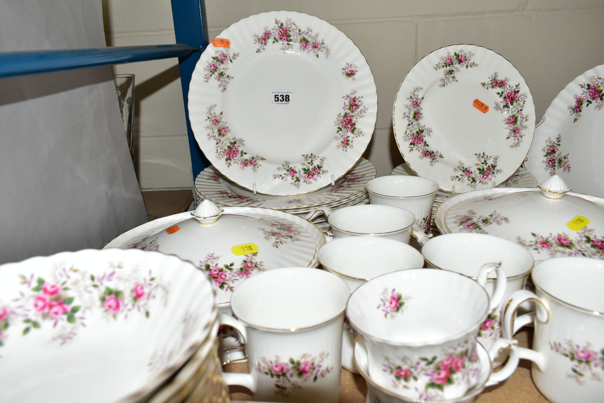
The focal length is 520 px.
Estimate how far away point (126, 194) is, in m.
0.671
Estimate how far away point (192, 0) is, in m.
0.794
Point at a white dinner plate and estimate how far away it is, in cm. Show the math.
Position in the image: (282, 103)
Opposite edges: (188, 94), (375, 110)
Span in pixels = √((375 - 188)² + (110 - 94)²) = 188 px
Actual span ≈ 27.4 cm
Depth = focal length · actual span / span in pixels = 520 · 27.4 / 188 = 75.8 cm
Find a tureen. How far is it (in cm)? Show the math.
Position in the image: (230, 241)
Opposite edges: (110, 241), (322, 243)
Span in pixels = √((322 - 110)² + (243 - 241)²) = 212 px
Actual span ≈ 22.6 cm
Depth = focal length · actual span / span in pixels = 520 · 22.6 / 212 = 55.4 cm
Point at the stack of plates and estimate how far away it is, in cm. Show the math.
Position in the image: (289, 203)
Opposite edges: (197, 194), (365, 192)
Span in pixels = √((365 - 197)² + (194 - 192)²) = 168 px
Actual span ≈ 23.8 cm
Depth = focal length · actual span / span in pixels = 520 · 23.8 / 168 = 73.7 cm
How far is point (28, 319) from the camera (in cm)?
35.7
